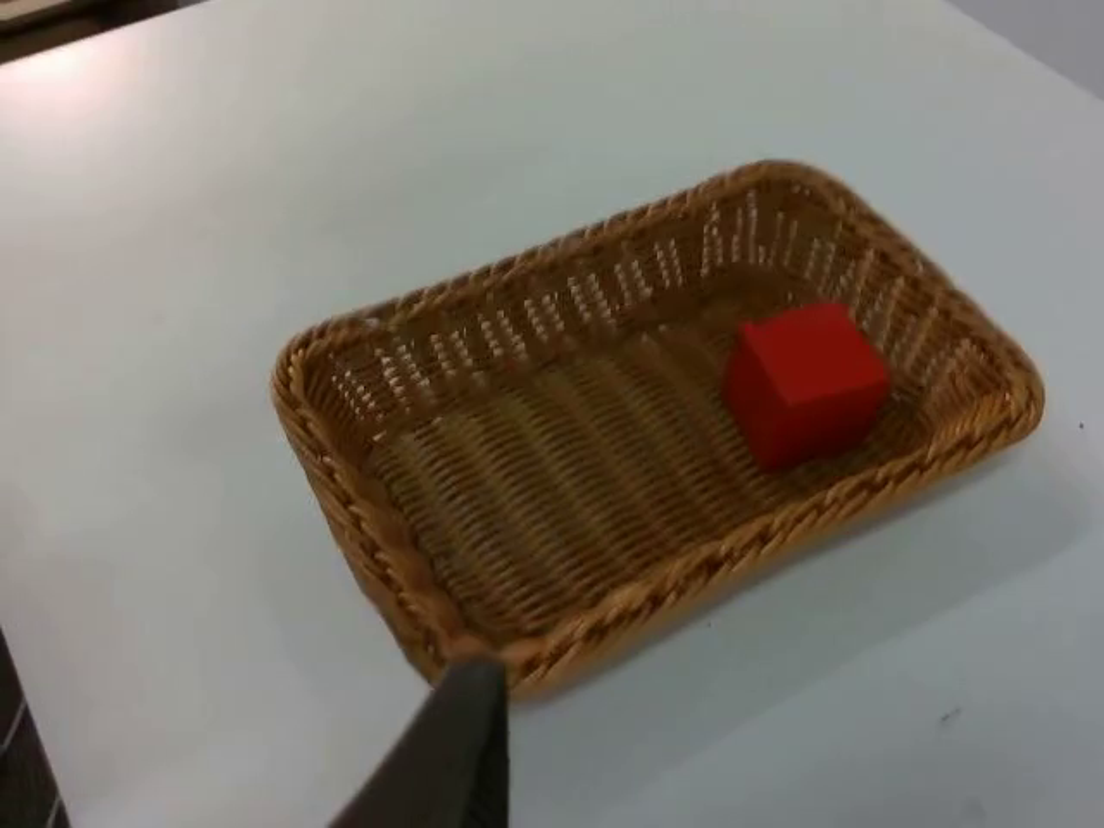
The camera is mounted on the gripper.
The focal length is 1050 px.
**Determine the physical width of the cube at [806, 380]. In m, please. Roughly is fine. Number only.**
0.07

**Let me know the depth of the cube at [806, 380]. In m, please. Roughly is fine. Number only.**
0.44

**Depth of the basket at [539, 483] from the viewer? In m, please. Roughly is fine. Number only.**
0.47

